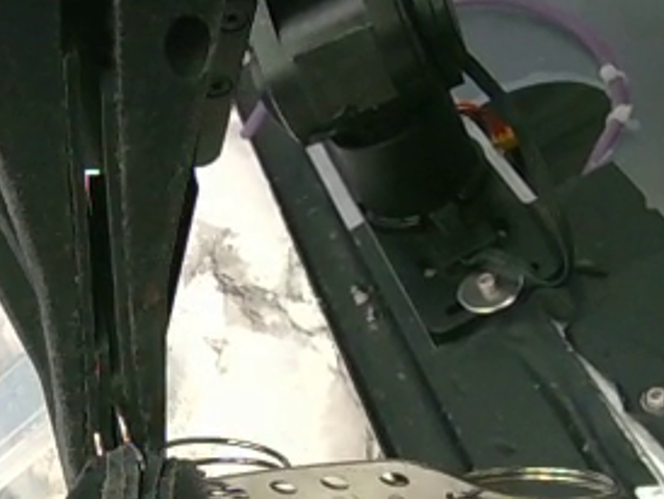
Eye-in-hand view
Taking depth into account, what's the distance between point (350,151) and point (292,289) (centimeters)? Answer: 9.0 cm
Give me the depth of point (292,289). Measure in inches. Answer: 20.6 in
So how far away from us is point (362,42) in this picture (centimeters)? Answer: 41.0 cm
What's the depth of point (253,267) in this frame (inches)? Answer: 21.7 in
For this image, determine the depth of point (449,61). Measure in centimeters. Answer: 43.7 cm
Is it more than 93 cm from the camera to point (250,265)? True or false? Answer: False
